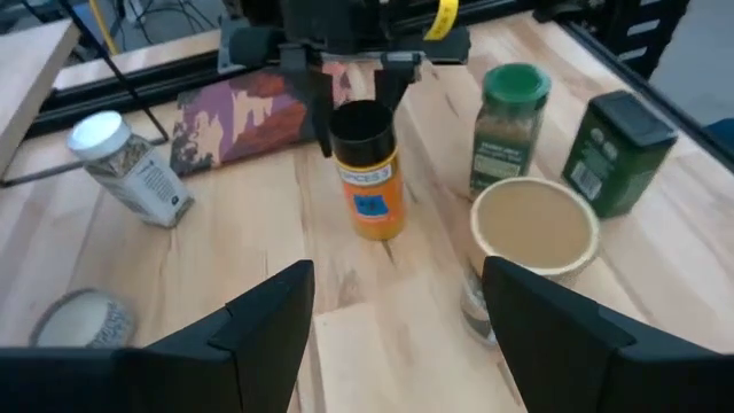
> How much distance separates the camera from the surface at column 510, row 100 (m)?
about 0.242 m
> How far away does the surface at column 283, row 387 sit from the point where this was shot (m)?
about 0.080 m
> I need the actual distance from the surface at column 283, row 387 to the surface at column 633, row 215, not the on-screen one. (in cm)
about 31.7 cm
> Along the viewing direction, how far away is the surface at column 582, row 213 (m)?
about 0.178 m
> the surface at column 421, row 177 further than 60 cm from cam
no
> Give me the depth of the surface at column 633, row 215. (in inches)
about 11.6 in
